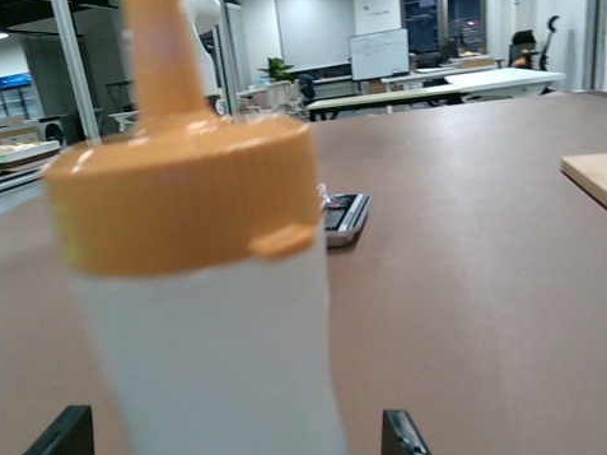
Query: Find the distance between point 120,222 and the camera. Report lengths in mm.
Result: 69 mm
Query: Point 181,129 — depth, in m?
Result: 0.074 m
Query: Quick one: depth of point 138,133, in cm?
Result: 7.8 cm
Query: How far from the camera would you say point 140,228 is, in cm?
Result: 6.9 cm
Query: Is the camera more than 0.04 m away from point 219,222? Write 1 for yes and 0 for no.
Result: 1
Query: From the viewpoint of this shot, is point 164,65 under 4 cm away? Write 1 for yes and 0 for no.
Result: 0
